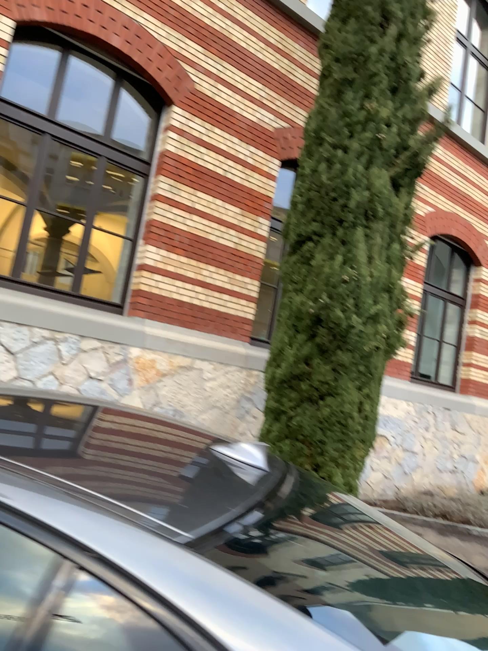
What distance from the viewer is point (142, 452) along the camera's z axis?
1.18m

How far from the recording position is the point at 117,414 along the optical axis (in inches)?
54.2

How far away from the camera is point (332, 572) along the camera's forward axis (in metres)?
1.25

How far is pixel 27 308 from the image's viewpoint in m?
5.00

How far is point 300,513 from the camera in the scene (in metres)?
1.24

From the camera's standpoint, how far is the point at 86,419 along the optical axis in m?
1.26

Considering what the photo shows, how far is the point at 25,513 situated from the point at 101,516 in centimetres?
12

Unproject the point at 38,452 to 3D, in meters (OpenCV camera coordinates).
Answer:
(-0.40, 0.26, 1.05)

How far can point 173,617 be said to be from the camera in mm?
774

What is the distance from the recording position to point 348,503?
147 centimetres

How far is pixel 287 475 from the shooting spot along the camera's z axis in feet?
4.52

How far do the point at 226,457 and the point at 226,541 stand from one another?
44 centimetres

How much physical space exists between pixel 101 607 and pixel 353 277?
4.43 m

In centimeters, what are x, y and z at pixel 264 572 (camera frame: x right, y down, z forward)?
(4, 42, 90)

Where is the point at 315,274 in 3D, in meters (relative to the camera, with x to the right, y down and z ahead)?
(0.66, -0.40, 4.98)
